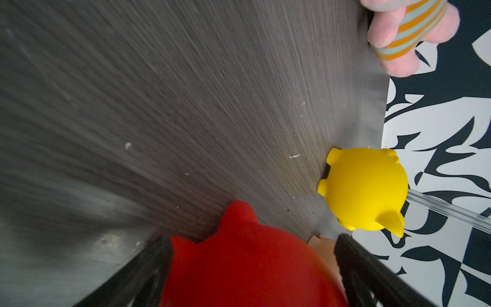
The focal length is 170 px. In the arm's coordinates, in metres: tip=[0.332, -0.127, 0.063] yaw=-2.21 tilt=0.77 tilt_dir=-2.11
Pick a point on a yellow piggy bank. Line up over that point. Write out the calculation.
Yellow piggy bank: at (364, 189)
Spot straight below the gripper: (205, 202)
Error right in the image ≈ 0.187 m
Error up in the image ≈ -0.049 m, ignoring height (the point only appears above the landing spot because of the viewpoint)
Image right, in the arm's axes = (cos(yaw), sin(yaw)) = (cos(-2.21), sin(-2.21)) = (-0.597, -0.803)
Image up, in the arm's axes = (-sin(yaw), cos(yaw)) = (0.803, -0.597)
Move = error right * image right + error up * image up = 0.187 * (-0.597, -0.803) + (-0.049) * (0.803, -0.597) = (-0.151, -0.121) m
New position = tip + move = (0.332, -0.127) + (-0.151, -0.121) = (0.181, -0.248) m
Length of the move = sqrt((-0.151)^2 + (-0.121)^2) = 0.193 m
Already lined up (within 0.02 m)? 0.193 >= 0.02, so no
